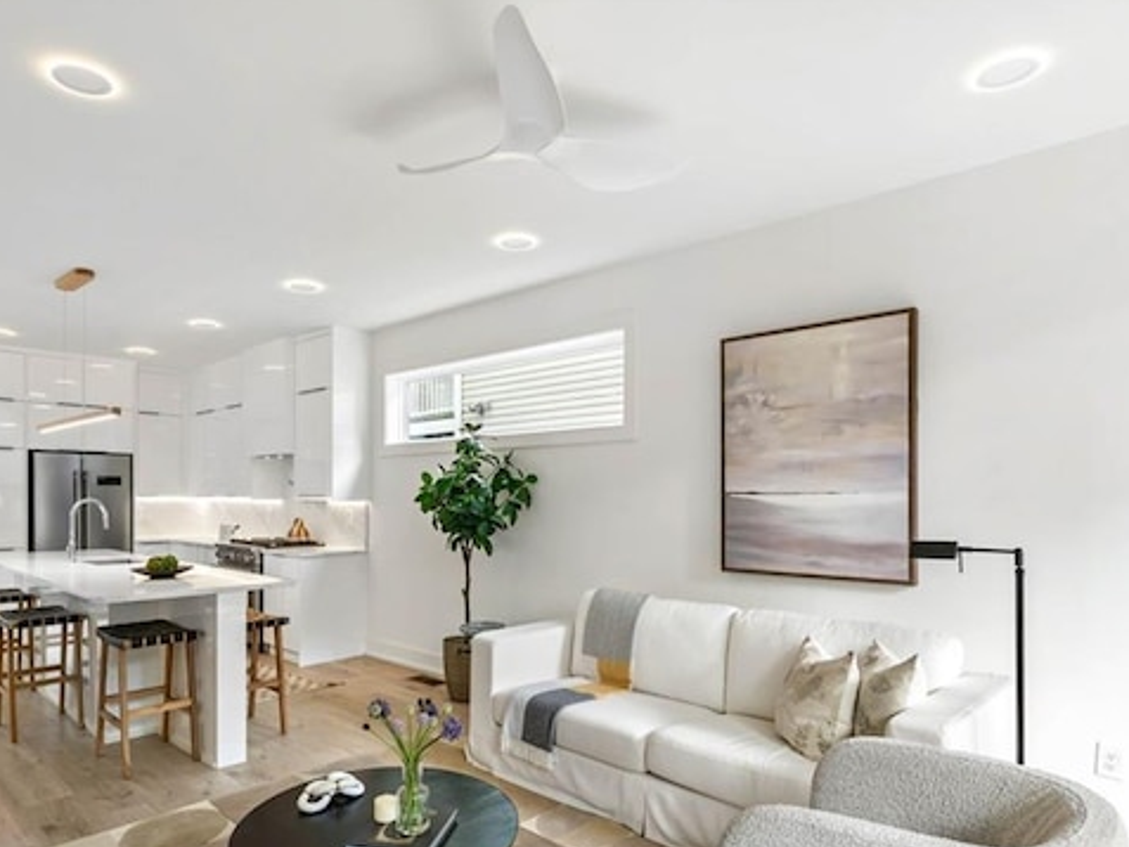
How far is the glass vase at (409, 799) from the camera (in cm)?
222.3
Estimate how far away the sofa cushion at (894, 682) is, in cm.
267.2
